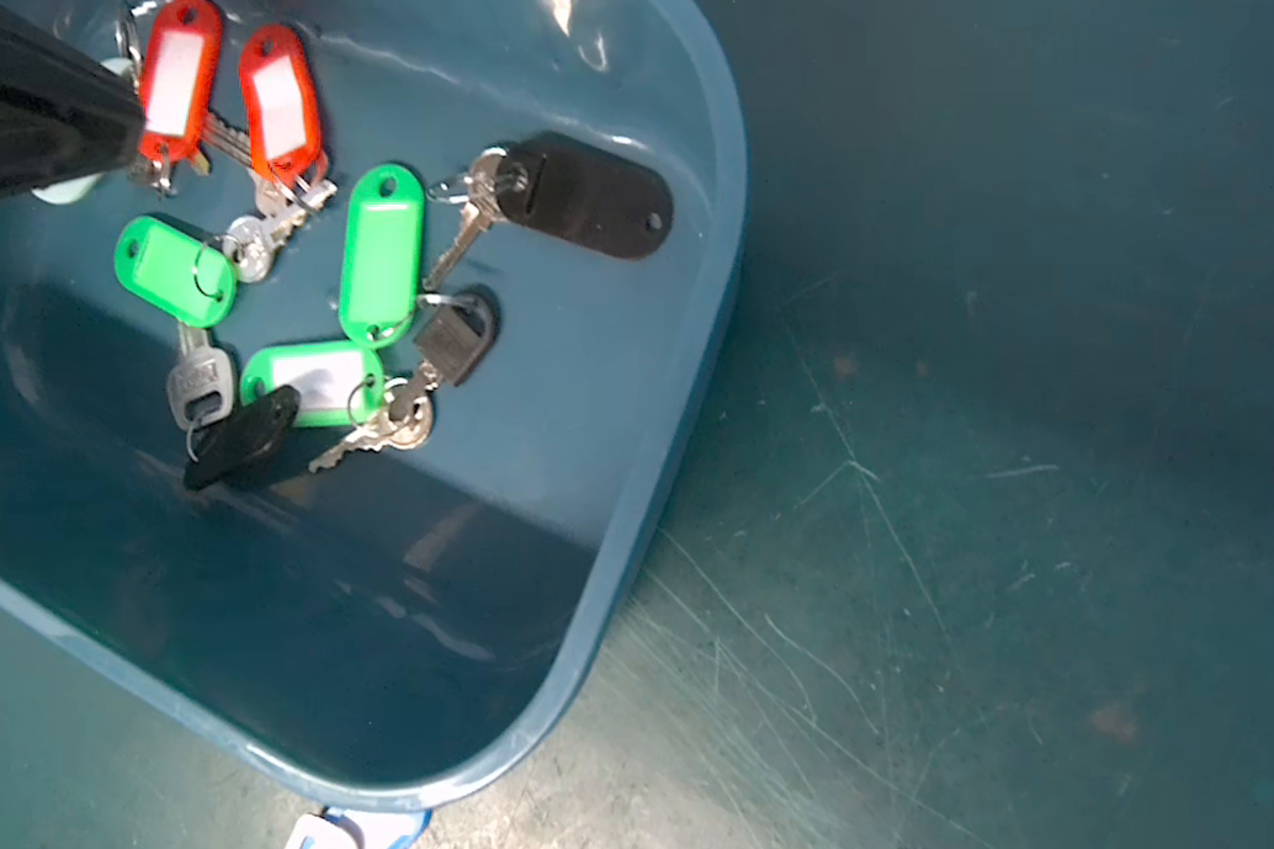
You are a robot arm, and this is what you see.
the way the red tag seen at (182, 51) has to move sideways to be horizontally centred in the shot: right.
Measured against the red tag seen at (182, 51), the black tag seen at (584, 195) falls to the right in the image.
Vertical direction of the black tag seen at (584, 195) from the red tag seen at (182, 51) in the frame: down
